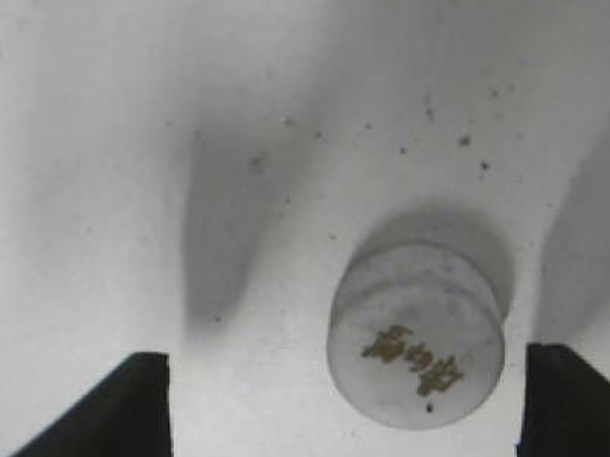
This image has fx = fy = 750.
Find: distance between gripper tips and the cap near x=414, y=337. Roughly 0.02 meters.
